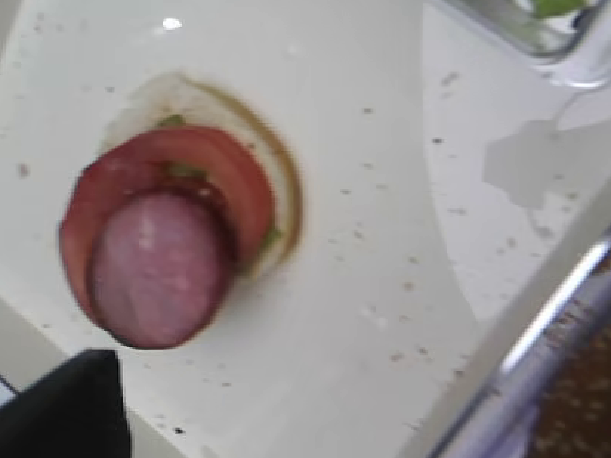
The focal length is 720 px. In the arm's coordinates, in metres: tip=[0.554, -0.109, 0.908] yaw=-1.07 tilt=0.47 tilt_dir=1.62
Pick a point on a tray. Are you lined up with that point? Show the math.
Tray: pixel (580, 55)
Going straight down, the gripper lands at: (541, 243)
Error right in the picture ≈ 0.009 m
Error up in the picture ≈ 0.060 m
Picture right, in the arm's axes = (cos(yaw), sin(yaw)) = (cos(-1.07), sin(-1.07)) = (0.480, -0.877)
Picture up, in the arm's axes = (-sin(yaw), cos(yaw)) = (0.877, 0.480)
Move = error right × picture right + error up × picture up = 0.009 × (0.480, -0.877) + 0.060 × (0.877, 0.480) = (0.057, 0.021) m
New position = tip + move = (0.554, -0.109) + (0.057, 0.021) = (0.611, -0.088) m
Length of the move = √(0.057² + 0.021²) = 0.061 m
Lined up (within 0.02 m)? 0.061 ≥ 0.02, so no
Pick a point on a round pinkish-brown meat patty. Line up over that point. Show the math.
Round pinkish-brown meat patty: pixel (163, 265)
Going straight down, the gripper lands at: (541, 243)
Error right in the picture ≈ -0.114 m
Error up in the picture ≈ -0.010 m
Picture right, in the arm's axes = (cos(yaw), sin(yaw)) = (cos(-1.07), sin(-1.07)) = (0.480, -0.877)
Picture up, in the arm's axes = (-sin(yaw), cos(yaw)) = (0.877, 0.480)
Move = error right × picture right + error up × picture up = -0.114 × (0.480, -0.877) + (-0.010) × (0.877, 0.480) = (-0.063, 0.095) m
New position = tip + move = (0.554, -0.109) + (-0.063, 0.095) = (0.491, -0.014) m
Length of the move = √((-0.063)² + 0.095²) = 0.114 m
Lined up already (within 0.02 m)? 0.114 ≥ 0.02, so no
